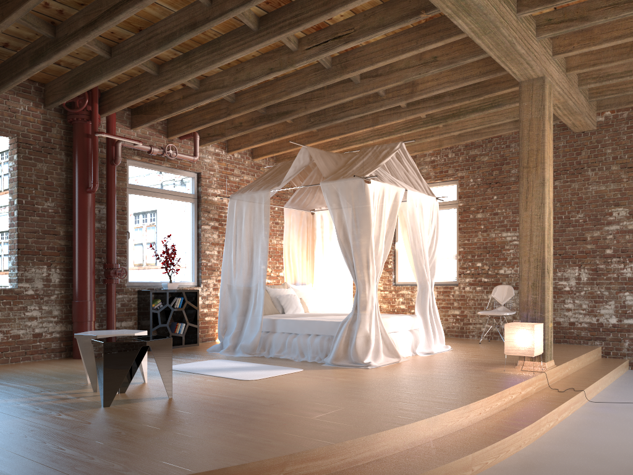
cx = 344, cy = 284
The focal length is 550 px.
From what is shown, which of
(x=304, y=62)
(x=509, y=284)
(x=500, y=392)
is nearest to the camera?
(x=500, y=392)

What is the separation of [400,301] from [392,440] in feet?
21.3

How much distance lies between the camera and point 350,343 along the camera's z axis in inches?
239

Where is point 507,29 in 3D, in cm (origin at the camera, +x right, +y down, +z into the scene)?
(144, -226, 483)

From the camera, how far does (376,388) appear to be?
479 centimetres

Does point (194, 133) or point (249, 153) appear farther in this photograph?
point (249, 153)

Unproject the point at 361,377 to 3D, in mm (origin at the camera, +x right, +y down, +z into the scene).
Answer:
(183, 908, 5334)

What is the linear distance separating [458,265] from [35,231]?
20.5 ft

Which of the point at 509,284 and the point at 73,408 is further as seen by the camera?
the point at 509,284

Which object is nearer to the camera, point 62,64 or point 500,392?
point 500,392

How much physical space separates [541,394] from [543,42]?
11.9 feet

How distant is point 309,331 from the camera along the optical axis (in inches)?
259

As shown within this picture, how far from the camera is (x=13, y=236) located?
6475mm

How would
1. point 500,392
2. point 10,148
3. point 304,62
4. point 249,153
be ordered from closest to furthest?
point 500,392, point 304,62, point 10,148, point 249,153

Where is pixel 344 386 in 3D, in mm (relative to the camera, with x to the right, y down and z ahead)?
(7, 909, 4854)

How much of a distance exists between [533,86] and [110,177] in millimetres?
5278

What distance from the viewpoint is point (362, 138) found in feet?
29.1

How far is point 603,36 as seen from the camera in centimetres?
567

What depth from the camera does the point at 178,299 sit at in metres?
7.93

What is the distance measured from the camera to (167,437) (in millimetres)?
3260

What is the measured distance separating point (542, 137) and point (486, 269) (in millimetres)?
3371

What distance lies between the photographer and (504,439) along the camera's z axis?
3776mm

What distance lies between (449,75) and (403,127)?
1755mm
